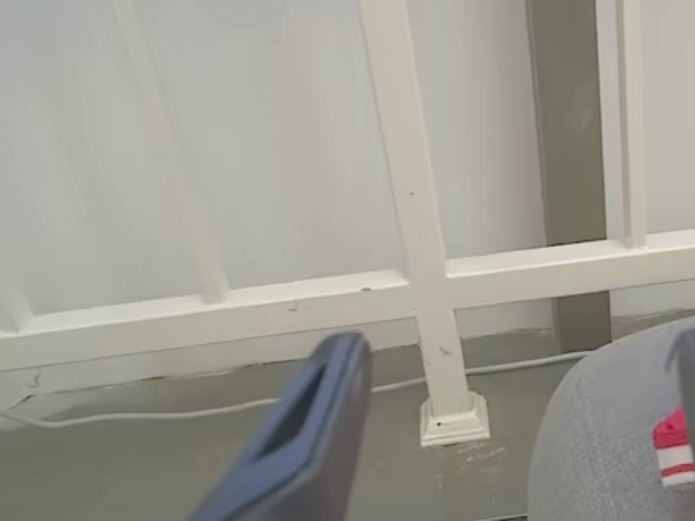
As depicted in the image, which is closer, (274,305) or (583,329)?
(274,305)

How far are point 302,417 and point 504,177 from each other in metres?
0.92

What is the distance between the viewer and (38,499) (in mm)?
870

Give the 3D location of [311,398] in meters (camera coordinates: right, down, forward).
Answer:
(-0.004, 0.017, 0.097)

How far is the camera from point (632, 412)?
380mm

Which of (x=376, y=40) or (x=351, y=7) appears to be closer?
(x=376, y=40)

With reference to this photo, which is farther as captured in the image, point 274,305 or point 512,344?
point 512,344

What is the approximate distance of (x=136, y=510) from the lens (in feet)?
2.67

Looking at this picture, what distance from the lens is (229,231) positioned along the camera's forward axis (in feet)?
3.36

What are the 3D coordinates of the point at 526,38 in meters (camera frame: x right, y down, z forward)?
(0.213, -0.265, 0.905)

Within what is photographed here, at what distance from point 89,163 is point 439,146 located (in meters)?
0.42

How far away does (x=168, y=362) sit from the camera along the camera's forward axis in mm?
1081

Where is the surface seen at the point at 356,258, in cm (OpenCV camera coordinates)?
(1.4, -0.2, 102.3)

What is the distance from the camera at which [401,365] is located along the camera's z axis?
0.96m

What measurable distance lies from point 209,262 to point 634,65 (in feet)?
1.42

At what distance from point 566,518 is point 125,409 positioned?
2.422ft

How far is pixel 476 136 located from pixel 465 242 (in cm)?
14.3

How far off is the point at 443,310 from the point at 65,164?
0.52 m

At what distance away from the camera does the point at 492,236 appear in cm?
101.3

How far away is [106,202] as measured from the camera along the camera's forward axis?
1.02m

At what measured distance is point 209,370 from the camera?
108.4cm
